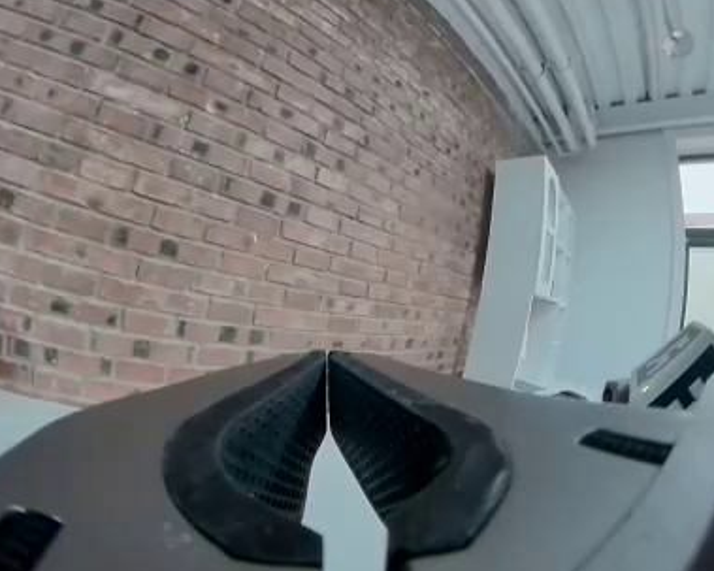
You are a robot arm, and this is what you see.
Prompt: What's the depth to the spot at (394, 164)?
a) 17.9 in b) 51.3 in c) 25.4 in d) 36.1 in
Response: d

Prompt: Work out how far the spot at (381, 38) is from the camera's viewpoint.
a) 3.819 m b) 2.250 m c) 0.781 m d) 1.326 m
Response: c

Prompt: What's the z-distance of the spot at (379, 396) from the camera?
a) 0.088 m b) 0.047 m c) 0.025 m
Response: a

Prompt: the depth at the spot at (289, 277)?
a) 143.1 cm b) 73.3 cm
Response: b

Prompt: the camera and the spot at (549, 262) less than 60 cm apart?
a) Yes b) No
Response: b

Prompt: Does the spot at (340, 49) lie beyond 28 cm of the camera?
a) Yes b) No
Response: a

